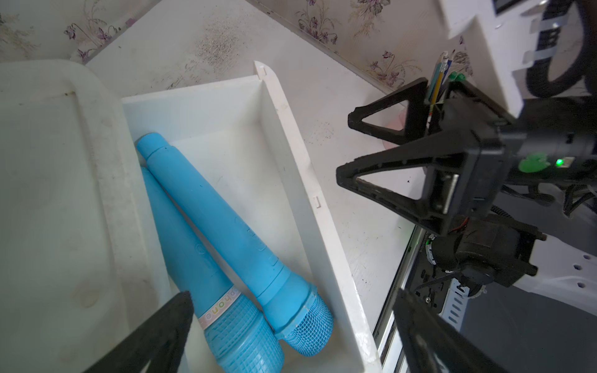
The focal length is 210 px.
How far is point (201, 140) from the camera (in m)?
0.228
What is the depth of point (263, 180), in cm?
23.2
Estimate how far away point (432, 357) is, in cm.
7.5
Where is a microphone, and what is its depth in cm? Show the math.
Position in the image: (297, 314)
Opposite edges: (168, 144), (322, 347)
Size in the image = √((322 - 168)² + (347 - 144)²) = 255 px
True size ≈ 21.6 cm
Distance = focal length × true size / size in the image = 210 × 21.6 / 255 = 17.8 cm
